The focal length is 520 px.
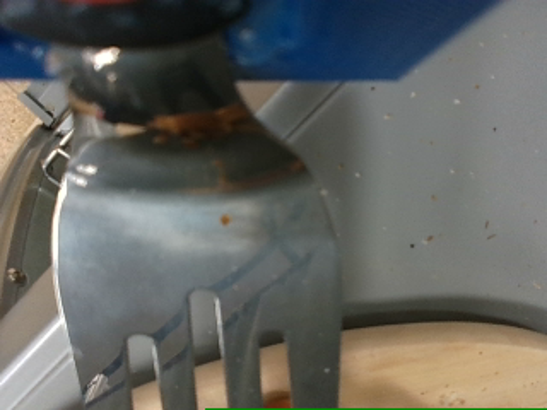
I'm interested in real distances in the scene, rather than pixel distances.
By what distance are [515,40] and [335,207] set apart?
5.5 centimetres

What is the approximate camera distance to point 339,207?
13.2 centimetres

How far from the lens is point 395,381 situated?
0.136 meters

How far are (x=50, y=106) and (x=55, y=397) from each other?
0.586 ft

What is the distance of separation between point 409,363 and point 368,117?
0.207ft

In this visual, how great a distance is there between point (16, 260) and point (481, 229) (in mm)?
162

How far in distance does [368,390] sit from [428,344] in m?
0.020

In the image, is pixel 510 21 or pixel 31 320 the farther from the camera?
pixel 31 320

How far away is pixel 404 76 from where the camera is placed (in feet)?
0.387

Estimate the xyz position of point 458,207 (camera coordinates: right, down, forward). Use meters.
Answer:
(0.046, 0.001, 0.135)

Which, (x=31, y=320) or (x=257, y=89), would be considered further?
(x=31, y=320)

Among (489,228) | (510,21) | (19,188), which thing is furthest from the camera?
(19,188)

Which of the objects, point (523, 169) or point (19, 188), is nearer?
point (523, 169)

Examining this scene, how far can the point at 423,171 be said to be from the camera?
12.9 centimetres

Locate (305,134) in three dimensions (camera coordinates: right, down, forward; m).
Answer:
(0.005, -0.016, 0.122)

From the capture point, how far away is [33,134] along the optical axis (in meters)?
0.286

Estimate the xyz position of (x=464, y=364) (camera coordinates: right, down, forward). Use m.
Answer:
(0.047, 0.042, 0.136)

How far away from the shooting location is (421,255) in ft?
0.462

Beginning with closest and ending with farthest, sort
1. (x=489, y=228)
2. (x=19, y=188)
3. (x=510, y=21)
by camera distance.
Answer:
(x=510, y=21)
(x=489, y=228)
(x=19, y=188)

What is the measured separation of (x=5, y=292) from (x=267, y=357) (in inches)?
4.11

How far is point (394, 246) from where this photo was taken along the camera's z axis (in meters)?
0.139

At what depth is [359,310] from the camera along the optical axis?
0.147 metres

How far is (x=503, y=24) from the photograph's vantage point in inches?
4.51
